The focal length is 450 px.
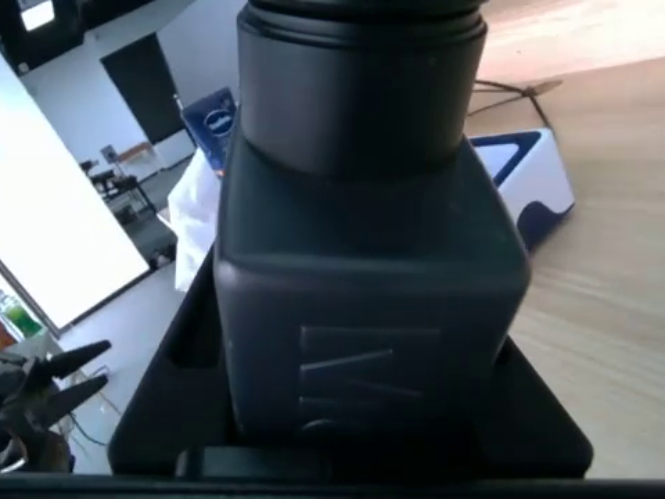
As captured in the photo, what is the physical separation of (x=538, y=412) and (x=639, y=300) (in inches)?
7.87

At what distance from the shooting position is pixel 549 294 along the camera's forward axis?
0.272m

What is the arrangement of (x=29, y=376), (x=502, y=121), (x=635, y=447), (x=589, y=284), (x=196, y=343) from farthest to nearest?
(x=502, y=121), (x=29, y=376), (x=589, y=284), (x=635, y=447), (x=196, y=343)

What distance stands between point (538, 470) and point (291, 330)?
42 millimetres

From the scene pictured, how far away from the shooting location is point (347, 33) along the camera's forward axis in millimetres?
53

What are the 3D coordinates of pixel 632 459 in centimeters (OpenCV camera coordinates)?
(11.2, 7.9, 17.8)

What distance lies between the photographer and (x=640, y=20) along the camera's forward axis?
479 mm

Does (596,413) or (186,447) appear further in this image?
(596,413)

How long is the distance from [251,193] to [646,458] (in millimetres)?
191

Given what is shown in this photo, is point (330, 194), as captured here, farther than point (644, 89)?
No

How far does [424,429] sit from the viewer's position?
71 mm

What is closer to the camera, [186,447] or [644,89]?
[186,447]

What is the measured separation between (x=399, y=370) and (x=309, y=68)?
42 mm

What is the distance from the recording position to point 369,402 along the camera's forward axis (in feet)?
0.218

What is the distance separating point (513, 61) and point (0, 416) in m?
0.727

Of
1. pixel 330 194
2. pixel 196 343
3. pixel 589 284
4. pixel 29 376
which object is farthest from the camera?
pixel 29 376

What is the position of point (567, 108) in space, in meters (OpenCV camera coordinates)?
(0.239, -0.144, 0.484)

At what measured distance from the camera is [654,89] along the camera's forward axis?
0.415 metres

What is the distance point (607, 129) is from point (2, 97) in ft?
12.108

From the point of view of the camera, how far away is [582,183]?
35.6 centimetres

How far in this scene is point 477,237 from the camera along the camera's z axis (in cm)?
5.9

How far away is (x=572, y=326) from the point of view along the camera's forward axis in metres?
0.243

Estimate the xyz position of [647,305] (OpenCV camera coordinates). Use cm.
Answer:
(15.2, 2.7, 23.2)
